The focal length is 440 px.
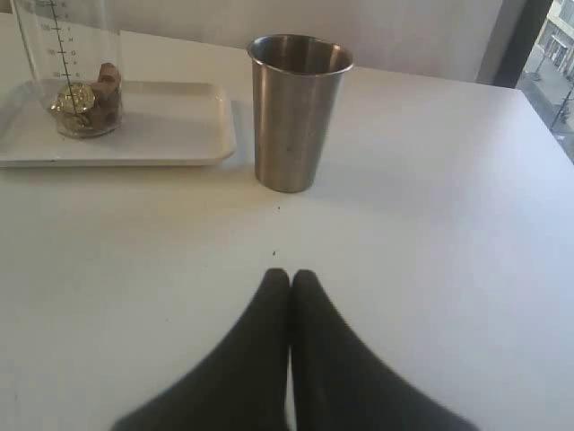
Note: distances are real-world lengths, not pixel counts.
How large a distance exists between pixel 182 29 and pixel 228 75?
0.479 feet

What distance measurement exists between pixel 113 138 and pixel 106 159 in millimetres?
55

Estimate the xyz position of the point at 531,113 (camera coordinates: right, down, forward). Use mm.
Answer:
(340, -114, 619)

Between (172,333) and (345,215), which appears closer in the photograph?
(172,333)

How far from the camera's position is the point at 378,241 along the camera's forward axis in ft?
1.223

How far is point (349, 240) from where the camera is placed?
1.215 ft

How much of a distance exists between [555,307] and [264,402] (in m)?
0.341

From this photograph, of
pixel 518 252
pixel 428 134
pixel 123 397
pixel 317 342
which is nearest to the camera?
pixel 317 342

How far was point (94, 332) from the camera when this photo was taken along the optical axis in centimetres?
27.6

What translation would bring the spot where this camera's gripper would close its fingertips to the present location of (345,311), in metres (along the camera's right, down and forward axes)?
(0.040, 0.047, 0.189)

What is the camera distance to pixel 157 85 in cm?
54.4

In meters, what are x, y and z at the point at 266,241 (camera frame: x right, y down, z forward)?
(-0.015, 0.037, 0.358)

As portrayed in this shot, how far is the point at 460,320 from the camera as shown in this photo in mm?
313

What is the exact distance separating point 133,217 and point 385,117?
0.344 meters

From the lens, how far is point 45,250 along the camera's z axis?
32.7 cm

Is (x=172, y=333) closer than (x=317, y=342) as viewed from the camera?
No

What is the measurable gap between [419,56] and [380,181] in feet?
1.074

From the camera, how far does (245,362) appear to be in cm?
7.4

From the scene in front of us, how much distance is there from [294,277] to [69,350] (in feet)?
0.706

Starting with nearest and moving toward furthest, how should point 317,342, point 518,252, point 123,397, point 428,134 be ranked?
point 317,342
point 123,397
point 518,252
point 428,134

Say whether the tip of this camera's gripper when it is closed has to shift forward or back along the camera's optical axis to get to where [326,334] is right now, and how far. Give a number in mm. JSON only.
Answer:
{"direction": "back", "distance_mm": 36}

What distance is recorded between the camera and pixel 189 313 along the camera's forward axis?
0.294 metres

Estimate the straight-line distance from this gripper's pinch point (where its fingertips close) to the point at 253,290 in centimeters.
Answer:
20.0

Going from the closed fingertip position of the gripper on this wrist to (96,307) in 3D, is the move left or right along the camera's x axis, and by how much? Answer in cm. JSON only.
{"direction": "left", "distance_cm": 12.6}

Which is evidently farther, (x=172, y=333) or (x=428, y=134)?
(x=428, y=134)

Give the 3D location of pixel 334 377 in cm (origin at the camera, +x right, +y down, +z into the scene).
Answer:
(0.8, 2.8, 7.0)

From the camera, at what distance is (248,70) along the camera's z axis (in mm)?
631
